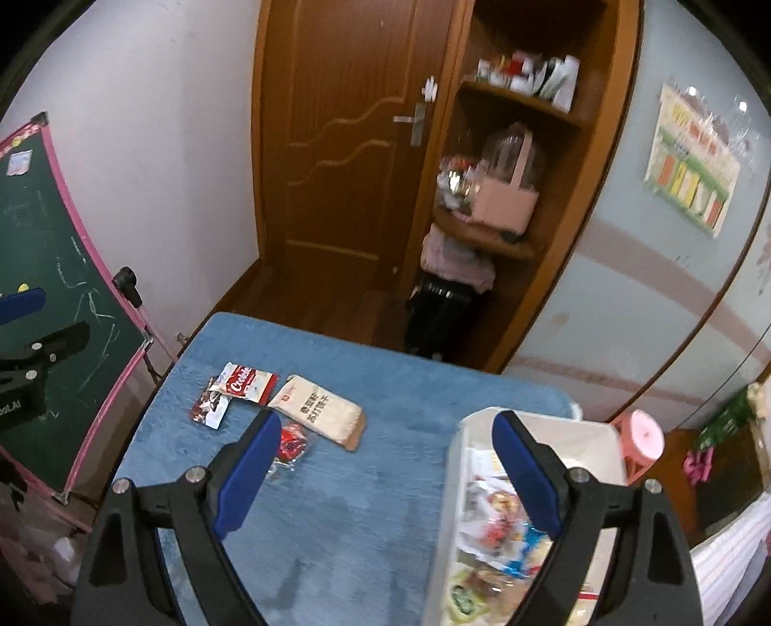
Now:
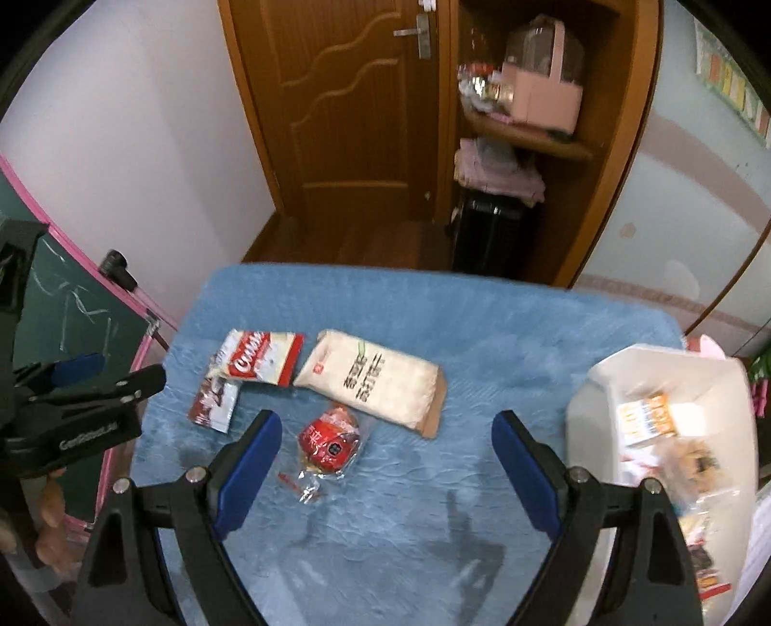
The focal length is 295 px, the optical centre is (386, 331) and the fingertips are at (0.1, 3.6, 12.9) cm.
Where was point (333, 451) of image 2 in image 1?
[289, 447]
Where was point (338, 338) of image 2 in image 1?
[301, 381]
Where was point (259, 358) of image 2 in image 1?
[248, 385]
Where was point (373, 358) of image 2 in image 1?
[321, 397]
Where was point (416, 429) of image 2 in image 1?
[342, 444]
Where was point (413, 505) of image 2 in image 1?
[334, 492]
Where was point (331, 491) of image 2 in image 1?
[283, 475]
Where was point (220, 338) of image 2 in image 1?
[217, 365]
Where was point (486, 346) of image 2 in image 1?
[399, 400]
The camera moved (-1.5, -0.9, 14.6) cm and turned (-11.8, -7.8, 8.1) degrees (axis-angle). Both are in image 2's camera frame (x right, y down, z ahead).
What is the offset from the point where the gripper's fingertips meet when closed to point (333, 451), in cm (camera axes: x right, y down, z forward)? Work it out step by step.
In image 1: (289, 447)
Lens distortion: too large to triangulate
Estimated depth ≈ 20.0 cm
Right of the camera ≈ -3.8 cm
Down from the camera ≈ 8.7 cm
From the fingertips = (right, down, depth) - fingertips = (-3.8, 8.7, 20.0) - (0.1, 3.6, 12.9) = (-3.9, 5.1, 7.1) cm
Would the fingertips close on that exact spot? no
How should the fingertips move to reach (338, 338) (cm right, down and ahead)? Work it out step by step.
In image 1: (301, 381)
Lens distortion: too large to triangulate
Estimated depth ≈ 26.7 cm
Right of the camera = (x - centre x) × depth / focal length = (338 - 386) × 26.7 / 295 = -4.3 cm
Down from the camera = (y - centre y) × depth / focal length = (338 - 331) × 26.7 / 295 = 0.6 cm
From the fingertips = (right, down, depth) - fingertips = (-4.3, 0.6, 26.7) - (0.1, 3.6, 12.9) = (-4.4, -3.0, 13.8) cm
Would the fingertips close on that exact spot? no
